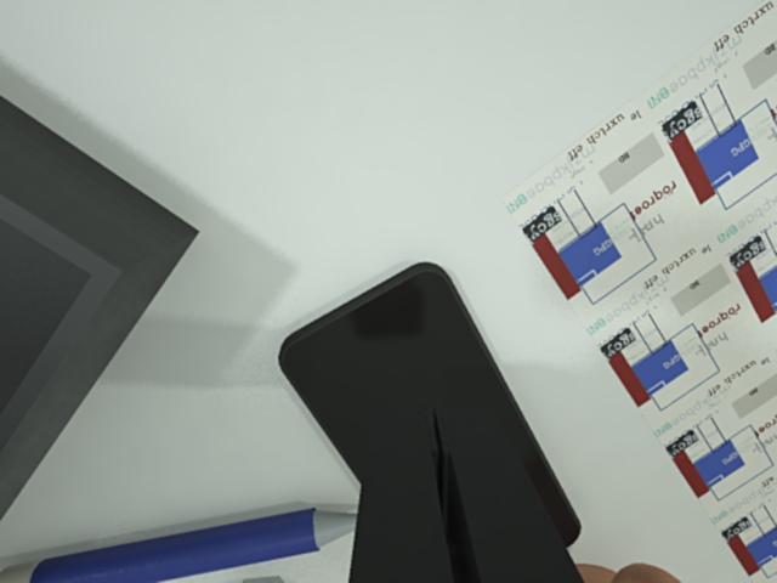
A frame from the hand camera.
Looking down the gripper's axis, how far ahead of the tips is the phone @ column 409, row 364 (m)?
about 0.052m
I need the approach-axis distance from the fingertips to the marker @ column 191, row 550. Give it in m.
about 0.046m
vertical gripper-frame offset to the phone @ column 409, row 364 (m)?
up 0.006m
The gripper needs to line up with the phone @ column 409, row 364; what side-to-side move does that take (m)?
left 0.004m
